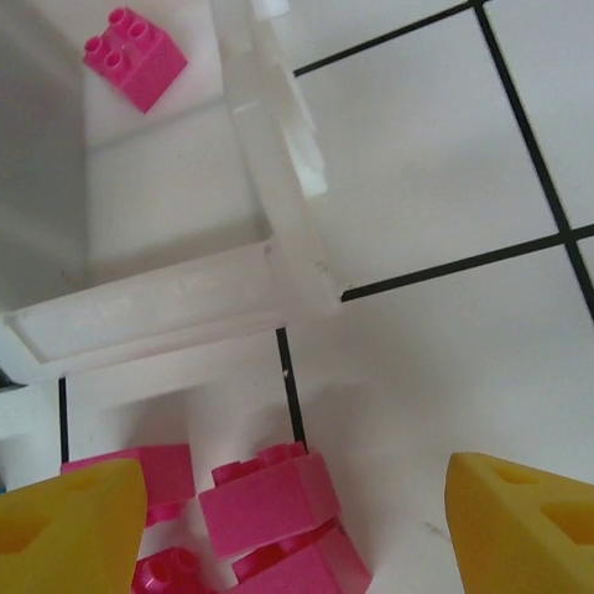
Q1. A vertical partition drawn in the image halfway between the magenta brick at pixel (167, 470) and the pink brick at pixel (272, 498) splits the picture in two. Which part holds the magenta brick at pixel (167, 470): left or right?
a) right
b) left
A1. b) left

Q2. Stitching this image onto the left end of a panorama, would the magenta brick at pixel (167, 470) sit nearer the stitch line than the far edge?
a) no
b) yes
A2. a) no

